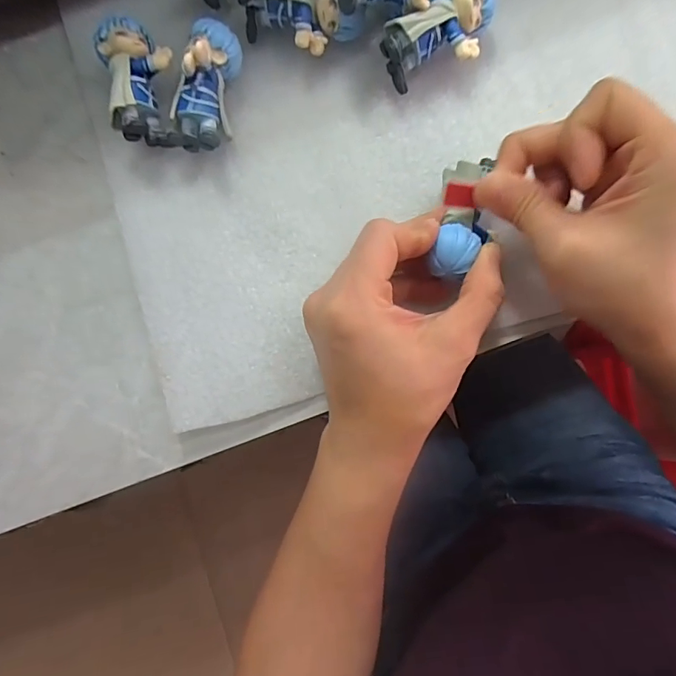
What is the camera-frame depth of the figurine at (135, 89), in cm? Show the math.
Opposite edges: (128, 17), (133, 142)
Real span across the line of sight ≈ 6.4 cm
Span in pixels = √((133 - 128)² + (142 - 17)²) = 125 px
Focal length ≈ 480 px
Depth = focal length · real span / span in pixels = 480 · 6.4 / 125 = 24.6 cm
